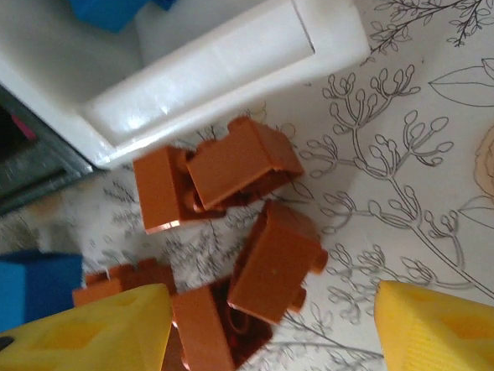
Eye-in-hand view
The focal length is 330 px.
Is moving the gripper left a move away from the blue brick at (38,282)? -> no
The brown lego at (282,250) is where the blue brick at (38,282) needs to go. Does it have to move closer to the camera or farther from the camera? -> closer
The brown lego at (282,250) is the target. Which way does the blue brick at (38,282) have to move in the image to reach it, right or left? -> right
